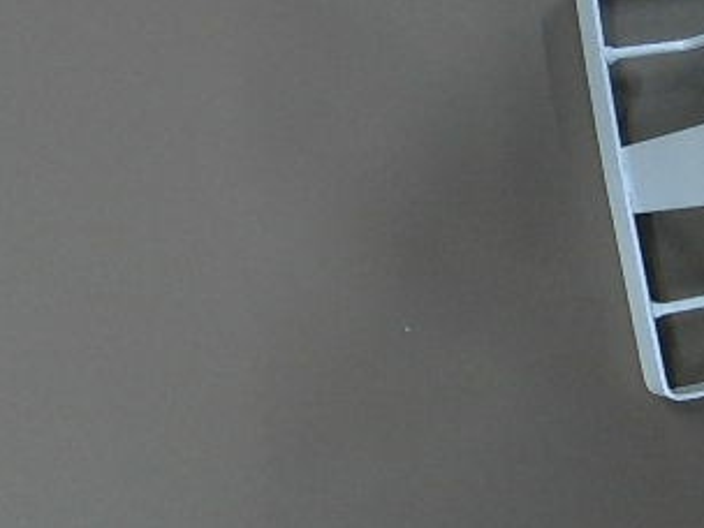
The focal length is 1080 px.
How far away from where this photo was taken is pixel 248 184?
1.071ft

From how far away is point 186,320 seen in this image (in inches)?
12.74

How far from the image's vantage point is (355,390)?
330mm

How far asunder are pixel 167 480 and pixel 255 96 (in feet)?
0.392

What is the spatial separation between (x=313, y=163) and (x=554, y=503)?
126 mm

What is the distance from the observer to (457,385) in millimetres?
334

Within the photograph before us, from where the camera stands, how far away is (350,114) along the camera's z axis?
13.01 inches

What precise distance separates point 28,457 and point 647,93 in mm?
219

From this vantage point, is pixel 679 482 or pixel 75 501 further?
pixel 679 482

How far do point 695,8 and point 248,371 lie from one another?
17.8 centimetres

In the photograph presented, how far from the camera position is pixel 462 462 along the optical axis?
0.333 metres

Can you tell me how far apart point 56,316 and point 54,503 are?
0.056 meters

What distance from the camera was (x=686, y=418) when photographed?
34.2 cm

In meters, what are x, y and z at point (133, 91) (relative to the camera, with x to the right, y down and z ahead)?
(-0.067, -0.053, 0.322)

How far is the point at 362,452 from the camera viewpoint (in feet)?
1.082

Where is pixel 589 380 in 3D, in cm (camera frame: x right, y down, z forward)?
(7.2, 3.5, 33.9)

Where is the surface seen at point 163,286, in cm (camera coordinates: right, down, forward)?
(-5.7, 0.7, 32.3)

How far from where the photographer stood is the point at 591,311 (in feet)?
1.112

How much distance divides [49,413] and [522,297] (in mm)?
147
